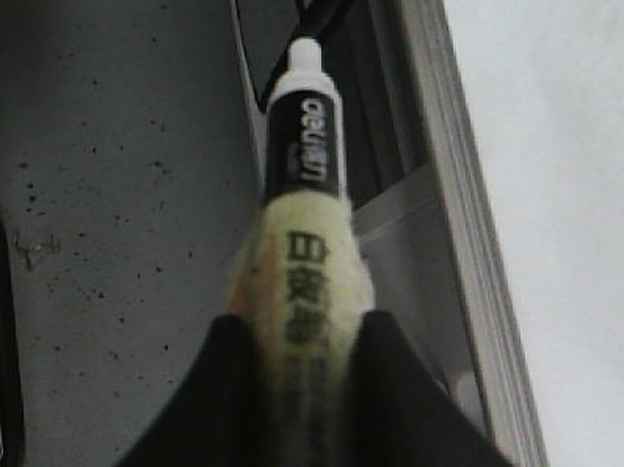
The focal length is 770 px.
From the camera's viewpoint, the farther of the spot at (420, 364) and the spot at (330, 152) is the spot at (330, 152).
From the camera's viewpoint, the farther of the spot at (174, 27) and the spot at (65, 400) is the spot at (174, 27).
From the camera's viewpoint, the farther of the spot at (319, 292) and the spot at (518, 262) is the spot at (518, 262).
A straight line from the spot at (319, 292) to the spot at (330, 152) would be 3 centimeters long.
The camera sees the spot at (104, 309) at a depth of 106 centimeters.
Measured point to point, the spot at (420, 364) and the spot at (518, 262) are 21 centimeters apart.
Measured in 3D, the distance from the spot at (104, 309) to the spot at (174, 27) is 45 centimeters.
